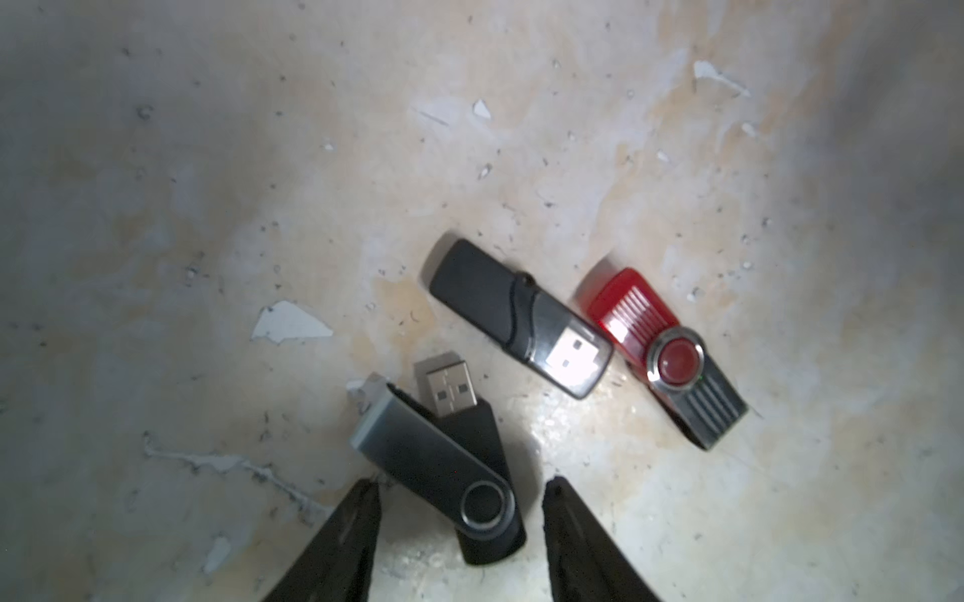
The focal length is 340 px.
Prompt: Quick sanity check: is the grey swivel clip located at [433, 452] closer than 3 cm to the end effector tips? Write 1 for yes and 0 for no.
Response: 1

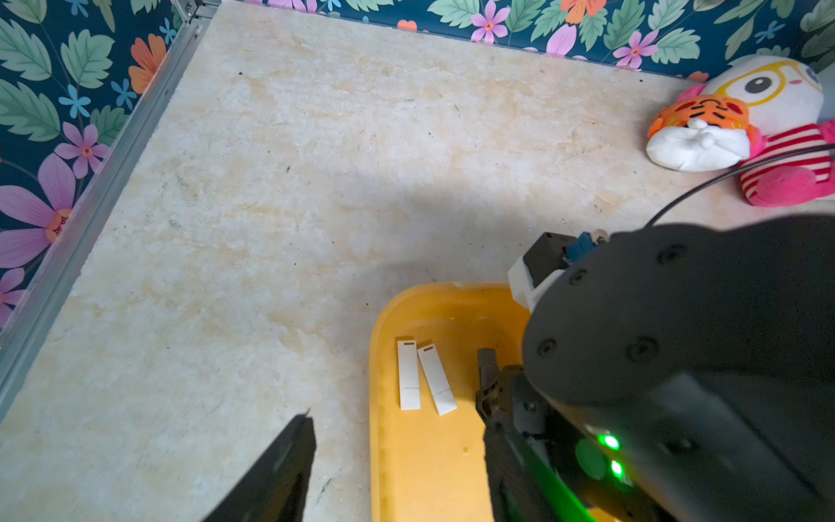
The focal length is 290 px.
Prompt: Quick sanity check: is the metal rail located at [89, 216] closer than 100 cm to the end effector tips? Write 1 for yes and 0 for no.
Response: 1

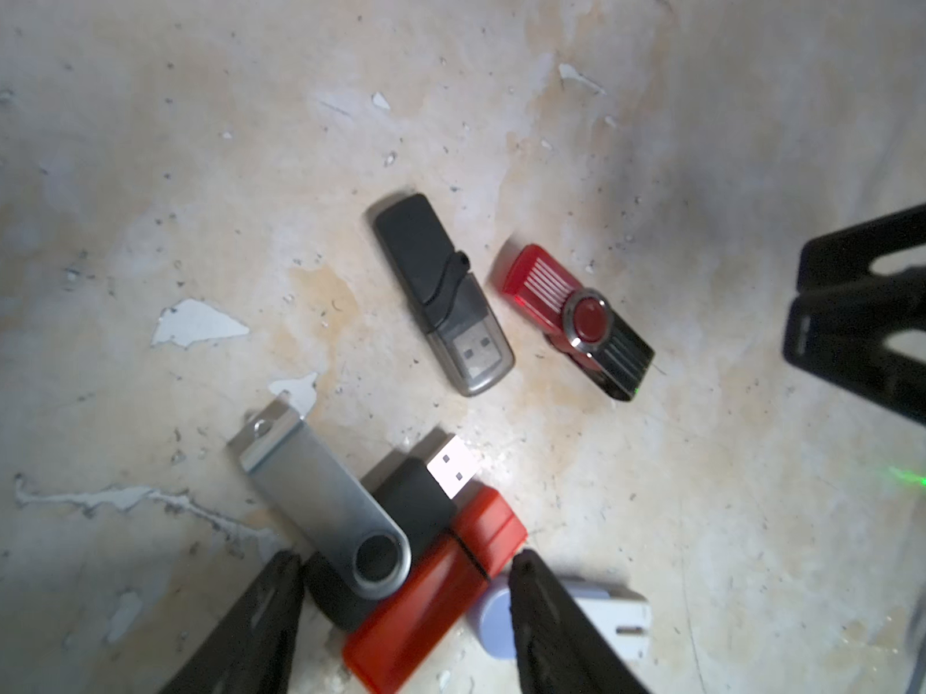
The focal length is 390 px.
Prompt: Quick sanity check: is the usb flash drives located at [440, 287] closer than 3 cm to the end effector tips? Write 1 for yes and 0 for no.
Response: 0

